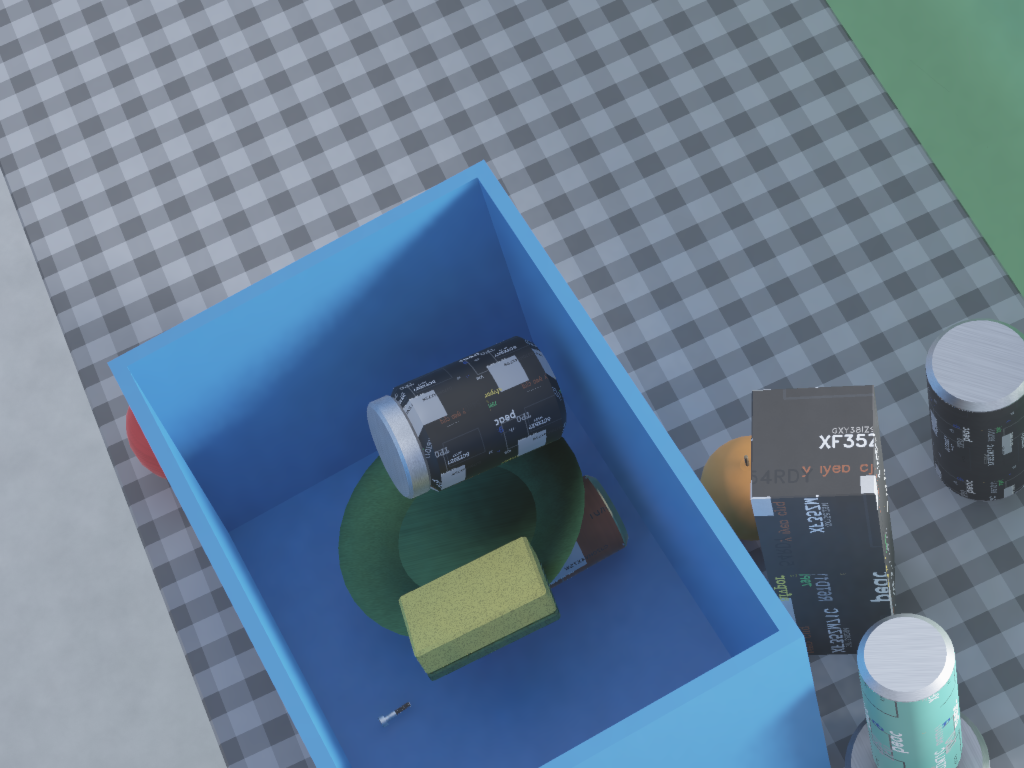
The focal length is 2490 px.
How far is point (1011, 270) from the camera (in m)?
2.011
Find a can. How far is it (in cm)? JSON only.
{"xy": [978, 408], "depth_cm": 148.8}
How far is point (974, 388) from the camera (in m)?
1.493
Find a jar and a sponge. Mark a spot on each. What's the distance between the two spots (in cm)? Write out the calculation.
Jar: pixel (467, 417), depth ≈ 150.9 cm
Sponge: pixel (478, 608), depth ≈ 148.6 cm
Difference in the image plane ≈ 11.4 cm
Depth difference = 150.9 - 148.6 = 2.3 cm
Distance = √(difference in the image plane² + depth difference²) = √(11.4² + 2.3²) = 11.6 cm
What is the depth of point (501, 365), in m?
1.524
